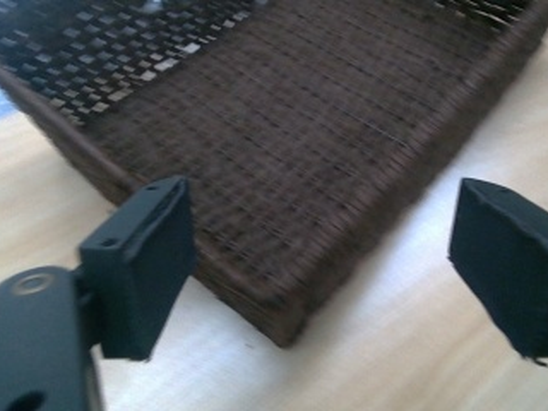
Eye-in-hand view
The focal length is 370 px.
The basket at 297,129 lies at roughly 32 cm from the camera.
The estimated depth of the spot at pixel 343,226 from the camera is 19 cm.
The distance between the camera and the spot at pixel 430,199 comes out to 28 cm.
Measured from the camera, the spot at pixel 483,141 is 30 cm away.
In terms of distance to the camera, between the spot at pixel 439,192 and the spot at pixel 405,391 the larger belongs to the spot at pixel 439,192.
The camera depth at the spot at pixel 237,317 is 25 cm.
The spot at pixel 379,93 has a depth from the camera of 33 cm.
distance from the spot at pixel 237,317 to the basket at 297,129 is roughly 16 cm
